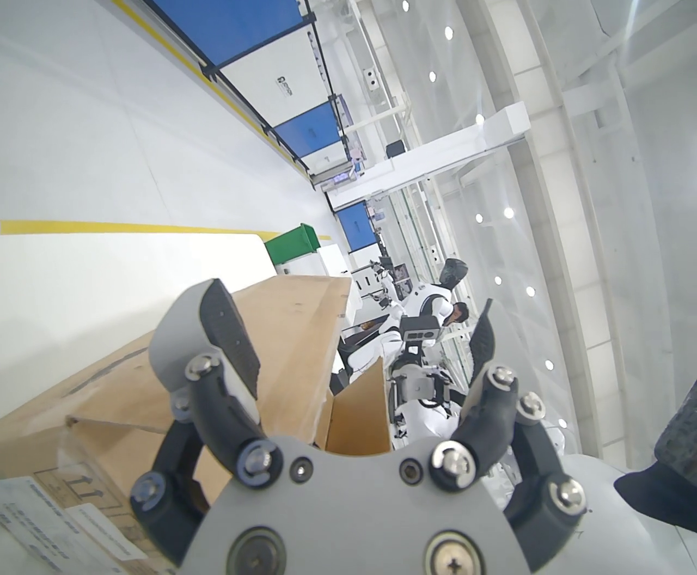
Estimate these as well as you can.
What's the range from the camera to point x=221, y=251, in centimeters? 55.7 cm
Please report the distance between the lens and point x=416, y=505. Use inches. 2.1 in
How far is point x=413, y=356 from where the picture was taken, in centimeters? 47.0 cm
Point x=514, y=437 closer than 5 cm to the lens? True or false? false
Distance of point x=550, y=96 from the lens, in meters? 3.871 m
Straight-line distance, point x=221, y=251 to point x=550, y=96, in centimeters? 557.7 cm
